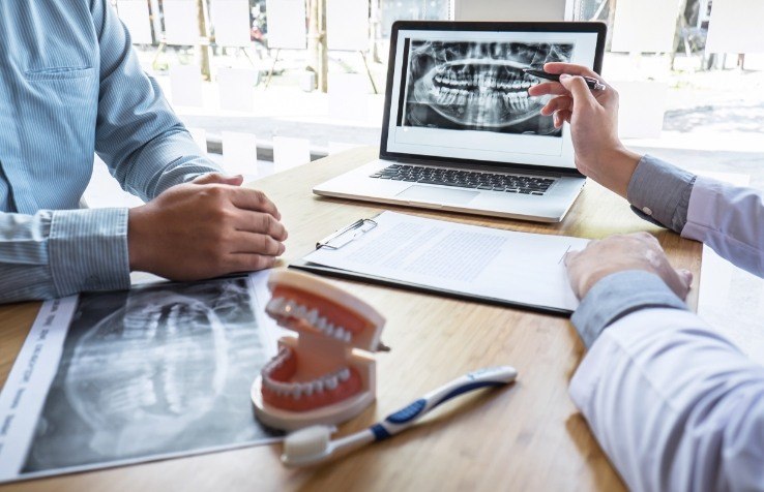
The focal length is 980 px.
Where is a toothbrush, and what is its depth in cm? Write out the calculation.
Position in the image: (393, 424)
Endpoints: (282, 461), (513, 370)
Span in pixels = √((513 - 282)² + (461 - 370)²) = 248 px
Real span ≈ 18.5 cm
Distance = focal length × real span / span in pixels = 980 × 18.5 / 248 = 73.1 cm
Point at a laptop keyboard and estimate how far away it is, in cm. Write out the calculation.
Position in the image: (466, 179)
Endpoints: (373, 175), (549, 185)
Span in pixels = √((549 - 373)² + (185 - 175)²) = 176 px
Real span ≈ 22.7 cm
Distance = focal length × real span / span in pixels = 980 × 22.7 / 176 = 126.4 cm
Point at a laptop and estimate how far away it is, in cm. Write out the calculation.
Position in the image: (474, 120)
Endpoints: (319, 194), (605, 33)
Span in pixels = √((605 - 319)² + (194 - 33)²) = 328 px
Real span ≈ 43.5 cm
Distance = focal length × real span / span in pixels = 980 × 43.5 / 328 = 130.0 cm
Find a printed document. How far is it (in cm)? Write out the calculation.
Position in the image: (460, 259)
Endpoints: (306, 255), (565, 272)
Span in pixels = √((565 - 306)² + (272 - 255)²) = 260 px
Real span ≈ 26.4 cm
Distance = focal length × real span / span in pixels = 980 × 26.4 / 260 = 99.5 cm
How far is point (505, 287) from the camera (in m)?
0.933
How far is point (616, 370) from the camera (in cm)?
74.7
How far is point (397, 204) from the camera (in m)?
1.184
